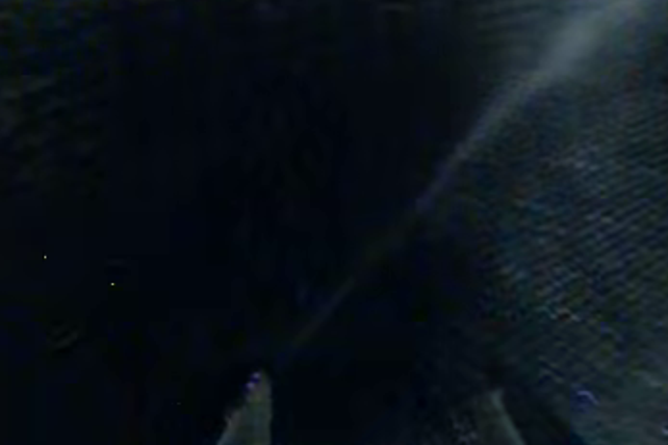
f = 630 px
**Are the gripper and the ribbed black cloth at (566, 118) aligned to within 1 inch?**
nope

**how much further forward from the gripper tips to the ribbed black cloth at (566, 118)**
approx. 9.9 centimeters

